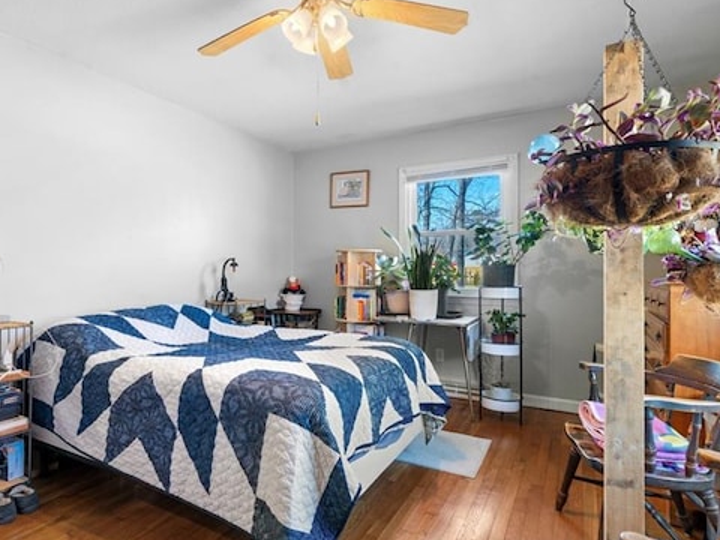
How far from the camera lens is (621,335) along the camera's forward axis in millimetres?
1072

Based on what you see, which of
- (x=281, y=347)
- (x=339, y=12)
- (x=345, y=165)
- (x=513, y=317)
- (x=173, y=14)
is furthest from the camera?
(x=345, y=165)

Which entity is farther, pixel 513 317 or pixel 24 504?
pixel 513 317

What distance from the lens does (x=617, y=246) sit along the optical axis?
3.54 ft

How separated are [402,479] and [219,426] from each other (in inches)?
49.2

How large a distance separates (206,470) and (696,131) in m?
1.80

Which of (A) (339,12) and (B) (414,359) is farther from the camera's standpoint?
(B) (414,359)

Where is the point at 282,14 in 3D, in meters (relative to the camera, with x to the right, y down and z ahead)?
(-0.33, -1.05, 1.75)

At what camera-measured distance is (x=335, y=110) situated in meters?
3.49

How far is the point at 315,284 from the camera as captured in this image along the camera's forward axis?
4613mm

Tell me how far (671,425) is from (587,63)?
2120mm

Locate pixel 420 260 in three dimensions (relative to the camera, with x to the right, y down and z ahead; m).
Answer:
(0.47, -0.08, 3.57)

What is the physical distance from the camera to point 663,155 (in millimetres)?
862

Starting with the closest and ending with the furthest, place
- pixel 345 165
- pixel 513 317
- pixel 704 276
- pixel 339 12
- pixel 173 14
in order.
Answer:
1. pixel 704 276
2. pixel 339 12
3. pixel 173 14
4. pixel 513 317
5. pixel 345 165

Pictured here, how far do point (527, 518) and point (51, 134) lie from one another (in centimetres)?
332

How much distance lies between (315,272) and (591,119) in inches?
147

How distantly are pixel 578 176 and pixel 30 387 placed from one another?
267cm

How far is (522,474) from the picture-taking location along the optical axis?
2.55m

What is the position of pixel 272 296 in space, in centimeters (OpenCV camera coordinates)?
(-94, 28, 442)

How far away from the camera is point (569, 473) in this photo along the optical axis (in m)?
2.15

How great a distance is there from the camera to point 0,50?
217 centimetres

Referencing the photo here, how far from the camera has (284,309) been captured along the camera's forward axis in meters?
4.27
